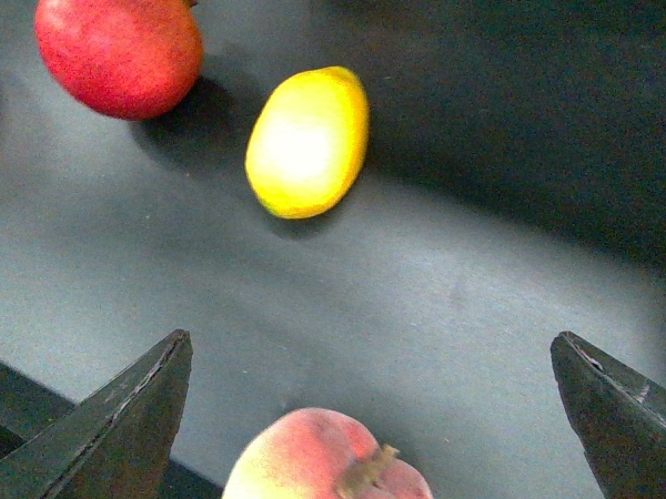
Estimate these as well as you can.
The straight-line distance between the shelf located at (511,253) and the pomegranate located at (115,43) is 0.217 m.
Relative to the camera, the shelf located at (511,253) sits at a depth of 0.218 m.
The pomegranate located at (115,43) sits 0.209 m from the camera.
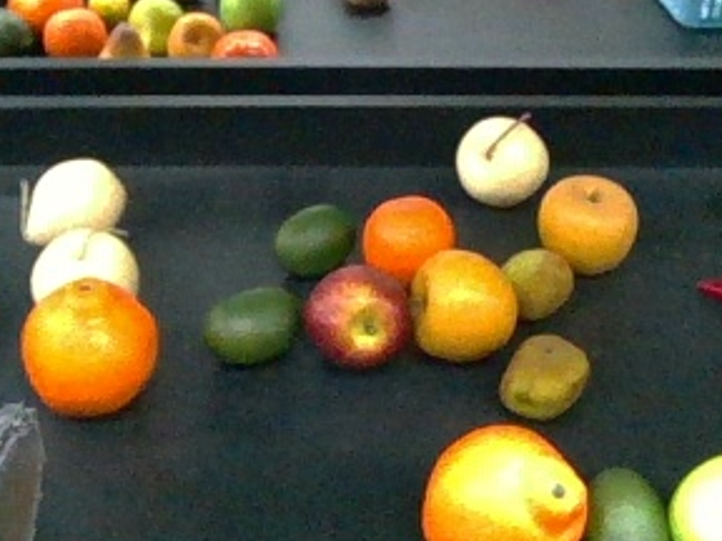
The straight-line distance between the point at (26,216) and the point at (344,479) is 0.448 m.
Relative to the camera, the point at (572,464) sits at a depth of 0.690 m.
The point at (279,66) sits 1.116 m from the camera.
